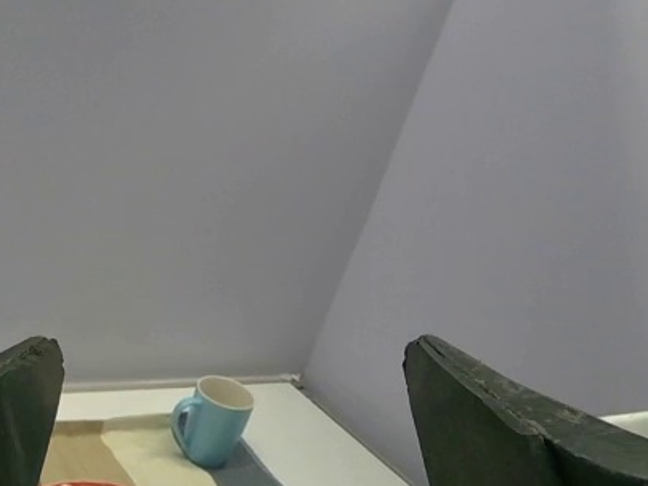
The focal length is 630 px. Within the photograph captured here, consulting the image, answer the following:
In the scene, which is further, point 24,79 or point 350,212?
point 350,212

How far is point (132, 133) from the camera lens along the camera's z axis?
0.812 metres

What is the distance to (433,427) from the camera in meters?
0.132

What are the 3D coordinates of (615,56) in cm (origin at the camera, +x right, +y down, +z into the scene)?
(39.1, -25.0, 90.3)

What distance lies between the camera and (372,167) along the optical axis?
3.741ft

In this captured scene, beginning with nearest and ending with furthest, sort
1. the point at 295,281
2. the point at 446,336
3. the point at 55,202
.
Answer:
the point at 55,202, the point at 446,336, the point at 295,281

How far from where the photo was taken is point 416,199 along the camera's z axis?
1.111 meters

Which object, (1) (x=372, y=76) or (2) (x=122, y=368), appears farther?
(1) (x=372, y=76)

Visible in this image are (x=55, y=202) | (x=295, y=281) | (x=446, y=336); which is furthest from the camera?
(x=295, y=281)

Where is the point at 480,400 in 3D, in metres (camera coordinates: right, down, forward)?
(0.025, 0.026, 0.105)

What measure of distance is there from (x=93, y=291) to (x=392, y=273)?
521mm

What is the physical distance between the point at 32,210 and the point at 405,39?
2.144 feet

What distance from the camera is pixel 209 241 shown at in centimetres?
96.4

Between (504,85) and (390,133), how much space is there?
0.208 meters

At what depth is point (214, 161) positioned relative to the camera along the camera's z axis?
0.913 m

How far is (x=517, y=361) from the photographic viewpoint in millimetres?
962

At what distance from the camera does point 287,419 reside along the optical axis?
103.8 centimetres

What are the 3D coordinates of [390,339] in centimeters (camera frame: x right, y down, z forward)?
(11.6, 17.1, 112.2)

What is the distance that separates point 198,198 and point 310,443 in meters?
0.426

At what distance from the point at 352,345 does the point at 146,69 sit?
0.629m

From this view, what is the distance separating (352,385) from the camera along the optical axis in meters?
1.166

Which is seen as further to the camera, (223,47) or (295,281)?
(295,281)

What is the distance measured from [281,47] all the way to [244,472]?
0.599m
